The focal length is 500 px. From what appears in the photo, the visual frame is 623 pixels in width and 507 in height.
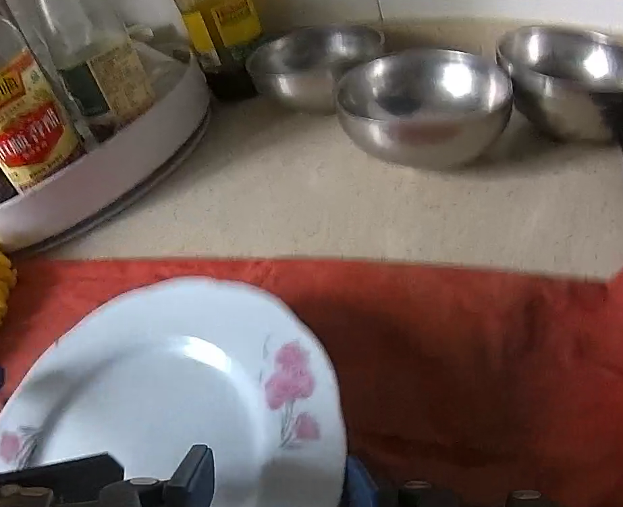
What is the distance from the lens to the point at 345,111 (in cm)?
29.2

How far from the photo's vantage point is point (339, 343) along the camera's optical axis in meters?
0.227

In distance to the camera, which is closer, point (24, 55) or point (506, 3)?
point (24, 55)

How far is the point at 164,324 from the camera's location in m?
0.194

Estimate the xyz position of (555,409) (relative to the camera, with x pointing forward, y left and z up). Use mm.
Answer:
(179, -99, -58)

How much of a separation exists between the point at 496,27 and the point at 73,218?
0.392 m

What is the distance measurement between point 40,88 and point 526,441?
35.6 cm

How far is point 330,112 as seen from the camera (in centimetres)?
39.8

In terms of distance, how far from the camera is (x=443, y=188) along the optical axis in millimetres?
304

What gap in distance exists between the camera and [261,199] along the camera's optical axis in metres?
0.339

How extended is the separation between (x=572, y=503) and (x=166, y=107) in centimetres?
37.1

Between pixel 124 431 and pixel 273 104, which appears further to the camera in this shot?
pixel 273 104

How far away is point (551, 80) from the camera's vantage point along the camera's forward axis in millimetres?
271

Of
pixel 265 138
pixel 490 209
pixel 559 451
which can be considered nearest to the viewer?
pixel 559 451

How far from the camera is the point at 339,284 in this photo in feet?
0.832

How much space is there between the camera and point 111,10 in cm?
32.5

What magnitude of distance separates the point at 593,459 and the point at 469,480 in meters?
0.049

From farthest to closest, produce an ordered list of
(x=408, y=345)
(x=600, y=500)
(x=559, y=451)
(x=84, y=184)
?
(x=84, y=184), (x=408, y=345), (x=559, y=451), (x=600, y=500)

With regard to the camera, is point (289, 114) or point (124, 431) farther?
point (289, 114)

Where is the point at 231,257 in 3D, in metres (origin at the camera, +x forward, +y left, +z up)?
(0.301, 0.048, -0.002)

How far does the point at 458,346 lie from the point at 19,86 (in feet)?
1.028

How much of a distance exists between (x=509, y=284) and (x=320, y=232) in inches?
4.58

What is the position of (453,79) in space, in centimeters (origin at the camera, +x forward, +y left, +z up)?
(32.4, -9.8, 12.2)
